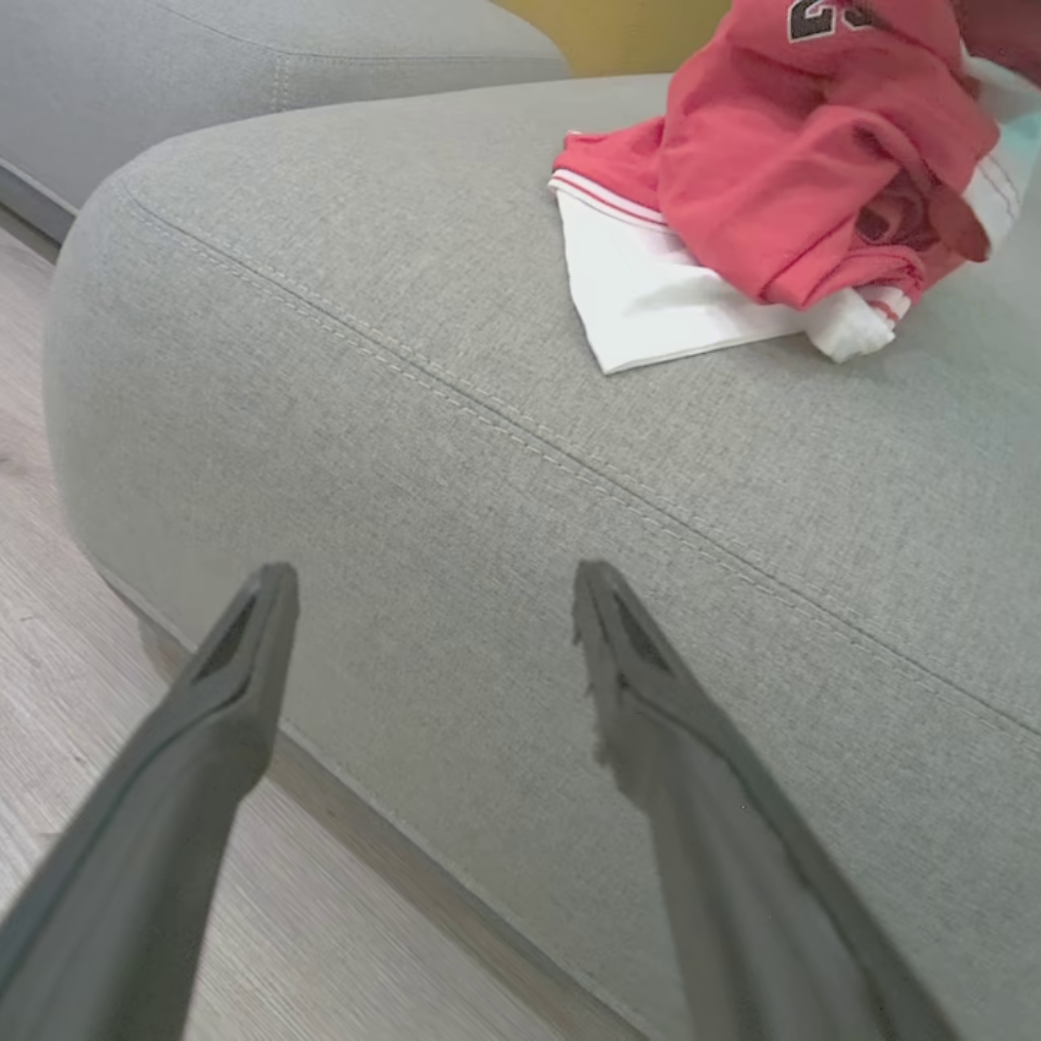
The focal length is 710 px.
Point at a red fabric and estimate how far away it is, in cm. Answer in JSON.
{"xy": [801, 164], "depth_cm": 25.9}
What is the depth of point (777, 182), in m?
0.261
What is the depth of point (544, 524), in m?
0.244
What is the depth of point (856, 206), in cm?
26.3
